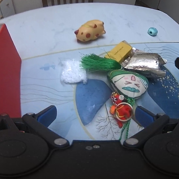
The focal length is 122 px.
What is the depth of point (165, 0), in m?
1.74
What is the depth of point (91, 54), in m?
0.24
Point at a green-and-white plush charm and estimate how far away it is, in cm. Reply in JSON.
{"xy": [129, 84], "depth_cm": 18.7}
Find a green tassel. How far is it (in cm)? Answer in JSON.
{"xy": [99, 64], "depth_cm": 22.3}
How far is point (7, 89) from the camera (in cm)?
15.2
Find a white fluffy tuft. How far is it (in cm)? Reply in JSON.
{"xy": [73, 73], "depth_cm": 22.2}
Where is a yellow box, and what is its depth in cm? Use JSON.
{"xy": [119, 51], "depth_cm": 24.3}
